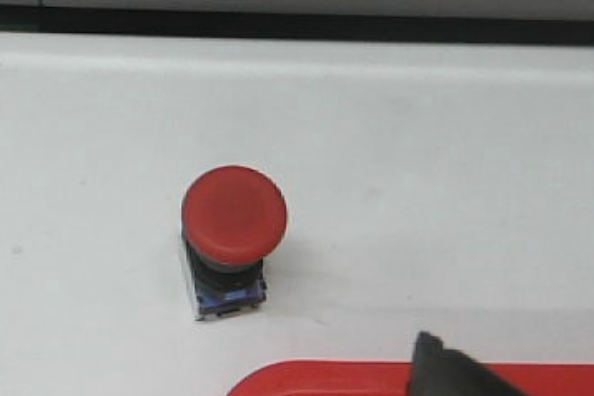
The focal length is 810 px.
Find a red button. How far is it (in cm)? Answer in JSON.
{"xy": [233, 212], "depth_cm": 29.1}
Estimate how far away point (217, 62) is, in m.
0.407
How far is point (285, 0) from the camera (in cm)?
39.6
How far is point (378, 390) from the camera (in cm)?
31.1
